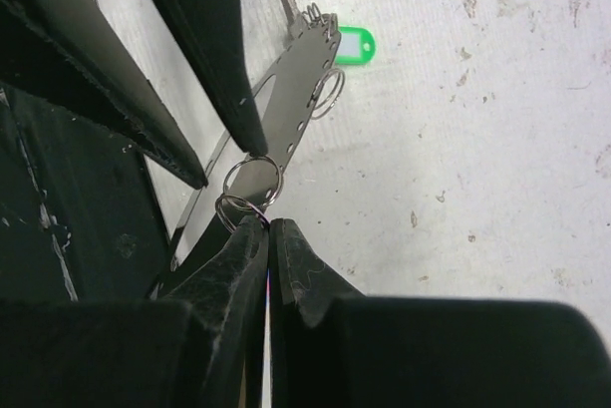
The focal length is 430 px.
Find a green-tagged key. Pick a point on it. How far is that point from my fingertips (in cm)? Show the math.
Where the fingertips would meet: at (267, 221), depth ≈ 14.9 cm
Green-tagged key: at (357, 49), depth ≈ 27.2 cm
Forward = object depth - fingertip depth = 27.2 - 14.9 = 12.3 cm
Right of the fingertips ≈ 5.4 cm
Down from the fingertips ≈ -9.3 cm
Straight-line distance = √(forward² + right² + down²) = √(12.3² + 5.4² + (-9.3)²) = 16.3 cm
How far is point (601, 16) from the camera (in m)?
0.289
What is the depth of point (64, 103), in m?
0.090
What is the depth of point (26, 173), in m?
0.260
